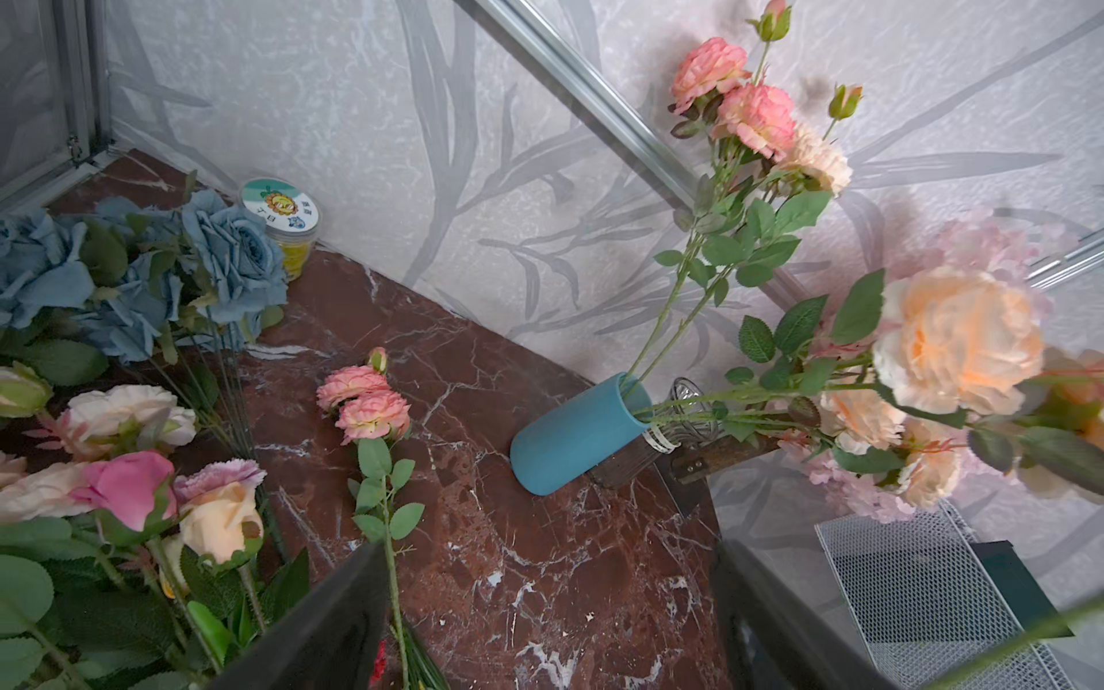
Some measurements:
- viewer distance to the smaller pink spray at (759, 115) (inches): 13.9
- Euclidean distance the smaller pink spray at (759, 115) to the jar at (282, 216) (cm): 51.3
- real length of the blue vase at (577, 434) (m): 0.219
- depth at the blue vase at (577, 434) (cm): 49.4
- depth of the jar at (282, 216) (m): 0.446
